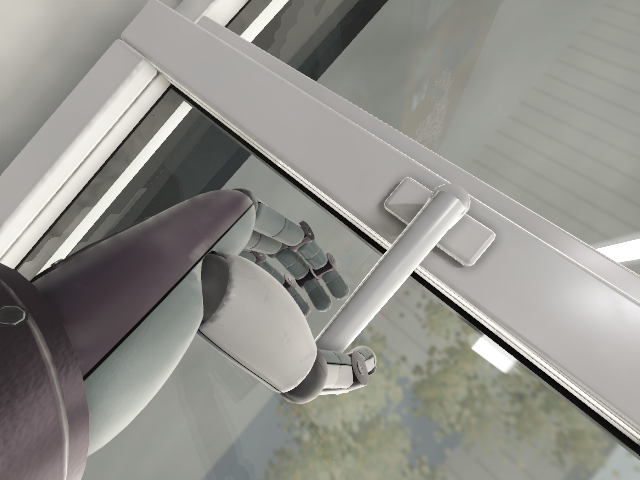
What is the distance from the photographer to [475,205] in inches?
7.10

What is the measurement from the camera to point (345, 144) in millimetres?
211

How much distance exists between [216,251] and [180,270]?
0.059 feet

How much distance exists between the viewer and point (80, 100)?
0.968 feet

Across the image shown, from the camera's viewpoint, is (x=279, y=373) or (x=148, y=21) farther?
(x=148, y=21)

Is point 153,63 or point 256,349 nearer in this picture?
point 256,349

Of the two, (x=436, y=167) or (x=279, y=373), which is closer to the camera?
(x=279, y=373)

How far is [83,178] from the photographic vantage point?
0.313 metres

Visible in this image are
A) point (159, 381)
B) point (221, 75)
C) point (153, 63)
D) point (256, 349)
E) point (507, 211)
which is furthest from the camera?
point (153, 63)

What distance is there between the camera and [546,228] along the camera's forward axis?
0.207 m

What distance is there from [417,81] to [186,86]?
236.2 cm

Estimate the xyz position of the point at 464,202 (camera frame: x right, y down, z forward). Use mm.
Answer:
(76, -20, 139)

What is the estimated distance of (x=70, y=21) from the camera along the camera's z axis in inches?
11.65

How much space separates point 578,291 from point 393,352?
174.9 cm

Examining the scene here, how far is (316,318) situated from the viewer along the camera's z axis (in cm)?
187.4

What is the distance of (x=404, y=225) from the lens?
0.618 ft

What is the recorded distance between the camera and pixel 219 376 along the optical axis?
1922 millimetres

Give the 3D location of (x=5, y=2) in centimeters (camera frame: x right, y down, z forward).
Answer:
(-30.6, -23.1, 25.7)

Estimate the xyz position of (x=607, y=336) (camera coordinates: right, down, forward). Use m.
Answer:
(0.164, 0.055, 0.151)

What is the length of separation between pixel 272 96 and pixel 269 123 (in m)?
0.027

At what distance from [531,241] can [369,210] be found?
0.343 ft

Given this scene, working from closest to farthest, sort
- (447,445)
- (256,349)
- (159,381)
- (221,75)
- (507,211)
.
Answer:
(159,381), (256,349), (507,211), (221,75), (447,445)

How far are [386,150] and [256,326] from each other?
16.9 cm
